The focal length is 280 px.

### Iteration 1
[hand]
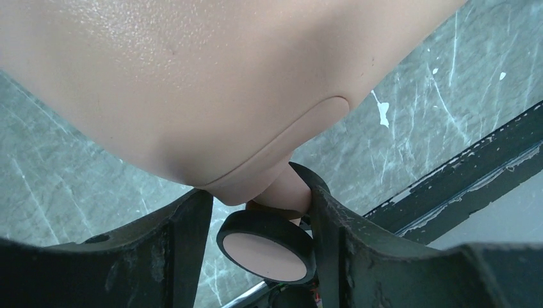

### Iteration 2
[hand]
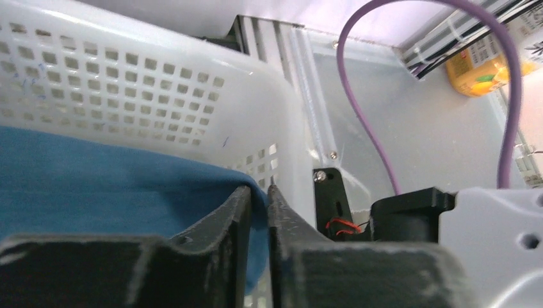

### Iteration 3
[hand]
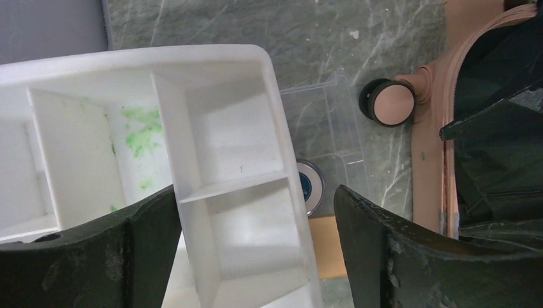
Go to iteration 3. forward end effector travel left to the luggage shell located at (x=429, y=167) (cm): 10.0
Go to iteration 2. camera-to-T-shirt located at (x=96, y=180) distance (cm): 17.8
